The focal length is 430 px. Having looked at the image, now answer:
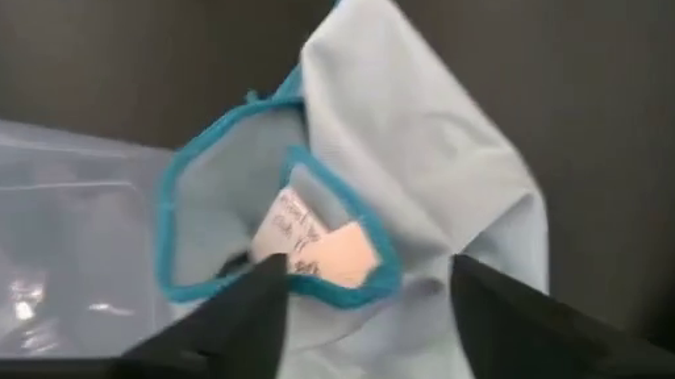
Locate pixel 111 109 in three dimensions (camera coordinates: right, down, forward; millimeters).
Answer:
(-129, -45, 240)

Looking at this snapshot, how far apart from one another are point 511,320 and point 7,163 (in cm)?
29.4

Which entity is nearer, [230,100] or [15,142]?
[230,100]

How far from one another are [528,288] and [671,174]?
14.2 cm

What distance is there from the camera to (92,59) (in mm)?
242

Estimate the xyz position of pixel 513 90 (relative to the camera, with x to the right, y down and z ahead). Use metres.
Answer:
(0.080, -0.045, 0.193)

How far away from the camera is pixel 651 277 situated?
182 mm

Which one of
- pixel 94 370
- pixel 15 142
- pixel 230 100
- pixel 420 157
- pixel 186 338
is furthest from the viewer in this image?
pixel 15 142

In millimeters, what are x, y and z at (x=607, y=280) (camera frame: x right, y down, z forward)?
(119, 40, 186)

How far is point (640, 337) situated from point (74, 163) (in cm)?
30.3

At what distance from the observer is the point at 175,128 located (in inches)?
9.14

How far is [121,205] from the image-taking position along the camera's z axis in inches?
9.48

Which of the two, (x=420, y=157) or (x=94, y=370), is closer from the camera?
(x=94, y=370)

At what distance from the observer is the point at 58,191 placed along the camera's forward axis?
248mm

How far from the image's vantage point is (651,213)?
0.595 feet

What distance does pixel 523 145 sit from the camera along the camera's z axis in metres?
0.193

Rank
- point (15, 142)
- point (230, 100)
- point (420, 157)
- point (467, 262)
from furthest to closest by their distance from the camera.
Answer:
point (15, 142) → point (230, 100) → point (420, 157) → point (467, 262)

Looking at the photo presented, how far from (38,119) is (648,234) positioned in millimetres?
325

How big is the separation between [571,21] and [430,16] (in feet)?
0.199

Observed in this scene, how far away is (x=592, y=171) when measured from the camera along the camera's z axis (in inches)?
7.35

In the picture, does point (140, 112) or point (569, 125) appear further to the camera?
point (140, 112)

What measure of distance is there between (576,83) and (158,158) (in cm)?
21.2

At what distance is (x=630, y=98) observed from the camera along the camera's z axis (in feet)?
0.598
